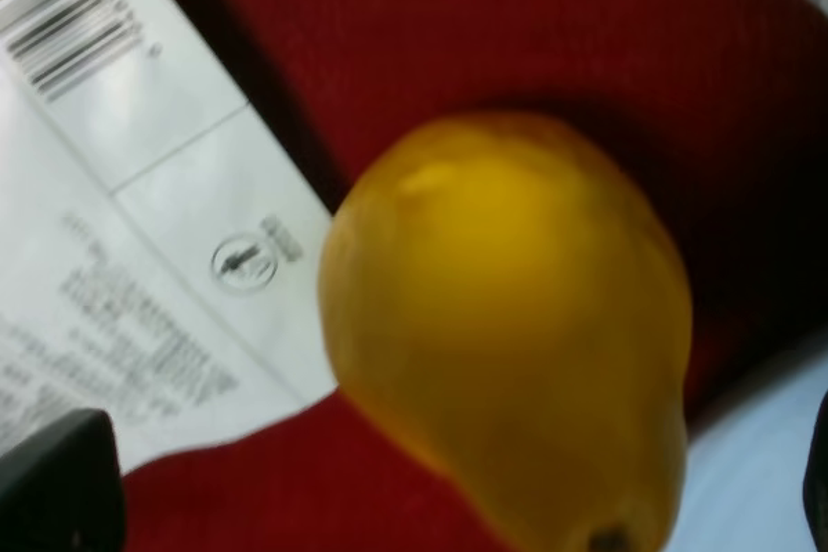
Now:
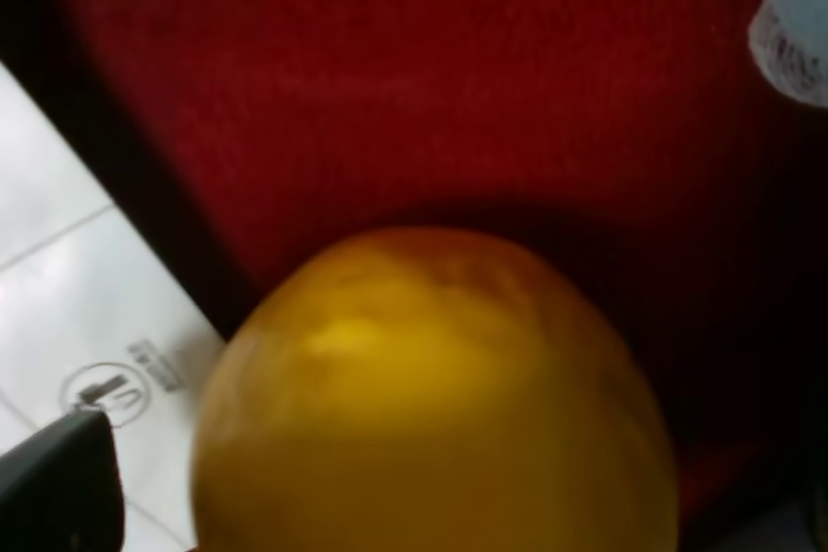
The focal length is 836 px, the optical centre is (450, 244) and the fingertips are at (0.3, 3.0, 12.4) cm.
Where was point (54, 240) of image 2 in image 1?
[205, 133]
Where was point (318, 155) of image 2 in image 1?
[397, 65]
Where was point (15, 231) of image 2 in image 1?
[175, 127]
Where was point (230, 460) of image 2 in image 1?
[352, 273]
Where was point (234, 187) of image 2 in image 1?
[333, 98]
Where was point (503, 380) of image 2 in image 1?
[550, 197]
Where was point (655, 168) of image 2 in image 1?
[667, 57]
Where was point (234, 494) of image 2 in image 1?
[357, 299]
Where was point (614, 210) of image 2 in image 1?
[636, 97]
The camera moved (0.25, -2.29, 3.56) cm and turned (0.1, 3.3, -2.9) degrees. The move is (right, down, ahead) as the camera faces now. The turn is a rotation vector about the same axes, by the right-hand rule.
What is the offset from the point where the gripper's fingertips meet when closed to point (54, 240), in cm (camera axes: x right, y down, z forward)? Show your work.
In image 1: (205, 133)
Lens distortion: small
With the camera's turn undone = (205, 133) rotated by (-0.1, -3.3, 2.9) degrees = (158, 119)
Disparity in y = 119 - 240 = -121 px
Pixels from centre = 119 - 244 = -125 px
Depth = (focal length · move down - pixels from centre · move ahead) / disparity = (836 · (-2.29) - (-125) · 3.56) / (-121) = (-1914.44 - (-445)) / (-121) = -1469.44 / (-121) = 12.1 cm
Right of the camera = (x - centre x) · depth / focal length = (54 - 450) · 12.1 / 836 = -5.7 cm
Down from the camera = (y - centre y) · depth / focal length = (240 - 244) · 12.1 / 836 = -0.1 cm
Offset = (right, down, depth) - fingertips = (-5.7, -0.1, 12.1) - (0.3, 3.0, 12.4) = (-6.0, -3.1, -0.3) cm
Between the fingers? no
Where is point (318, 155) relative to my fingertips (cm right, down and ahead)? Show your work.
In image 1: (397, 65)
Lens distortion: small
With the camera's turn undone = (397, 65) rotated by (-0.1, -3.3, 2.9) degrees = (358, 62)
Disparity in y = 62 - 155 = -93 px
Pixels from centre = 62 - 244 = -182 px
Depth = (focal length · move down - pixels from centre · move ahead) / disparity = (836 · (-2.29) - (-182) · 3.56) / (-93) = (-1914.44 - (-647.92)) / (-93) = -1266.52 / (-93) = 13.6 cm
Right of the camera = (x - centre x) · depth / focal length = (318 - 450) · 13.6 / 836 = -2.1 cm
Down from the camera = (y - centre y) · depth / focal length = (155 - 244) · 13.6 / 836 = -1.4 cm
Offset = (right, down, depth) - fingertips = (-2.1, -1.4, 13.6) - (0.3, 3.0, 12.4) = (-2.4, -4.4, 1.2) cm
Between the fingers? no
